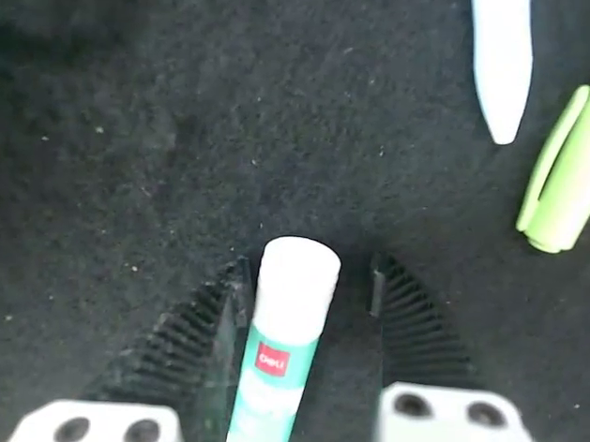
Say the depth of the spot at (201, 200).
Depth: 11.6 cm.

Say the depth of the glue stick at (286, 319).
Depth: 11.8 cm.

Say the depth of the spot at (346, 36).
Depth: 9.9 cm.

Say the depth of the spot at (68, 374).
Depth: 14.0 cm.

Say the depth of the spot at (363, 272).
Depth: 12.6 cm.

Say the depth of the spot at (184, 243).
Depth: 12.1 cm.

